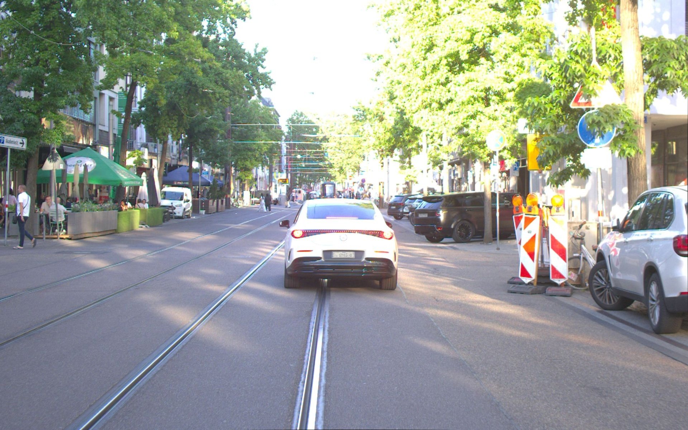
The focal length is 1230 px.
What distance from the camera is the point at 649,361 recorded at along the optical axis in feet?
39.2

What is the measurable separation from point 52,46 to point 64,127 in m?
8.97

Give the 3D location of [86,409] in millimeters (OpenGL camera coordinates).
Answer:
(-1802, -1395, -8656)

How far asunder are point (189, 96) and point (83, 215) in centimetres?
2637

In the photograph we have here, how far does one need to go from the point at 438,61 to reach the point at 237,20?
32284mm

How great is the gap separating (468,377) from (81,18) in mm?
32019

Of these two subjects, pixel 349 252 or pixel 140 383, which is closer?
pixel 140 383

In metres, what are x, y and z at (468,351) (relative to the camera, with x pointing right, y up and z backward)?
(1.26, -1.40, -12.24)

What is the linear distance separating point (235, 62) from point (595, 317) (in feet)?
177

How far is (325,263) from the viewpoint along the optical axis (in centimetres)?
1861

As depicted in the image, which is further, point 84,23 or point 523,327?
point 84,23

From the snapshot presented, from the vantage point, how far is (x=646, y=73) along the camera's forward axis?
2007 centimetres

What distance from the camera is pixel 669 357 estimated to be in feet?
40.3

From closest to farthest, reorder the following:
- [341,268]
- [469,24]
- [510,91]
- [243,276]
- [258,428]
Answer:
[258,428], [341,268], [243,276], [469,24], [510,91]

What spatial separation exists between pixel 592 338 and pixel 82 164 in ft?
129

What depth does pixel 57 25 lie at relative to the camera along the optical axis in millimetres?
39660

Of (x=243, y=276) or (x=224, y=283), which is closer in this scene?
(x=224, y=283)

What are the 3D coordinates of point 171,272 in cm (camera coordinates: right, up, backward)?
(-332, -119, -2396)

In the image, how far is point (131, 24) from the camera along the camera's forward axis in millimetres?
37662

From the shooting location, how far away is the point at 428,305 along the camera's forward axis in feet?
57.2

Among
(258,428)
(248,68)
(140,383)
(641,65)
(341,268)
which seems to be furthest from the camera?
(248,68)

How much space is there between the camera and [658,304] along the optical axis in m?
14.8

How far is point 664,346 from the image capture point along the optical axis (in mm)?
13205
